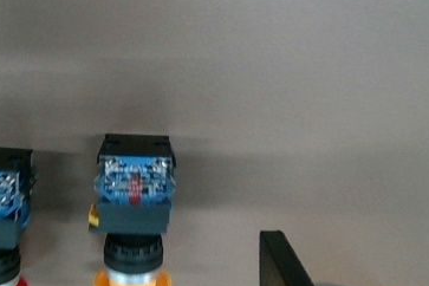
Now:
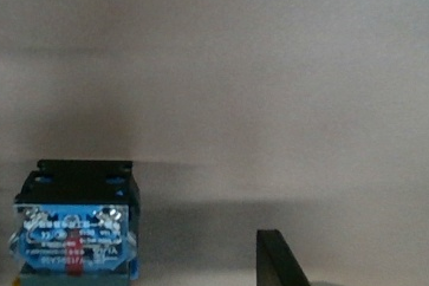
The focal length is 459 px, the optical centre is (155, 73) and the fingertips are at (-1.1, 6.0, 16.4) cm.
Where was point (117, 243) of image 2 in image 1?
[164, 183]
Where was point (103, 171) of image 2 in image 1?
[151, 140]
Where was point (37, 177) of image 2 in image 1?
[108, 143]
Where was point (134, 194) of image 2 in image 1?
[173, 155]
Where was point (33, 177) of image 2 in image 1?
[106, 143]
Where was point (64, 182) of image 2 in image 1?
[127, 145]
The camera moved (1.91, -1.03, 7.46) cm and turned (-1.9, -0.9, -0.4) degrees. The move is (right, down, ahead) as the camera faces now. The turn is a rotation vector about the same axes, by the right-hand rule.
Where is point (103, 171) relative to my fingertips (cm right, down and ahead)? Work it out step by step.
In image 1: (151, 140)
Lens distortion: small
Corrected for the turn = (151, 140) rotated by (1.9, 0.9, 0.4) degrees = (158, 125)
Shift in x = 158 - 103 = 55 px
Pixels from centre = 158 - 155 = 3 px
Depth = (focal length × move right - pixels from centre × move ahead) / shift = (459 × 1.91 - 3 × 7.46) / 55 = (876.69 - 22.38) / 55 = 854.31 / 55 = 15.5 cm
Right of the camera = (x - centre x) × depth / focal length = (103 - 155) × 15.5 / 459 = -1.8 cm
Down from the camera = (y - centre y) × depth / focal length = (171 - 73) × 15.5 / 459 = 3.3 cm
Offset = (right, down, depth) - fingertips = (-1.8, 3.3, 15.5) - (-1.1, 6.0, 16.4) = (-0.7, -2.7, -0.9) cm
Between the fingers? no
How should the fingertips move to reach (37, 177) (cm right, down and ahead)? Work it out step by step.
In image 1: (108, 143)
Lens distortion: small
Corrected for the turn = (108, 143) rotated by (1.9, 0.9, 0.4) degrees = (115, 127)
Shift in x = 115 - 37 = 78 px
Pixels from centre = 115 - 155 = -40 px
Depth = (focal length × move right - pixels from centre × move ahead) / shift = (459 × 1.91 - (-40) × 7.46) / 78 = (876.69 - (-298.4)) / 78 = 1175.09 / 78 = 15.1 cm
Right of the camera = (x - centre x) × depth / focal length = (37 - 155) × 15.1 / 459 = -3.9 cm
Down from the camera = (y - centre y) × depth / focal length = (177 - 73) × 15.1 / 459 = 3.4 cm
Offset = (right, down, depth) - fingertips = (-3.9, 3.4, 15.1) - (-1.1, 6.0, 16.4) = (-2.8, -2.6, -1.3) cm
Between the fingers? no
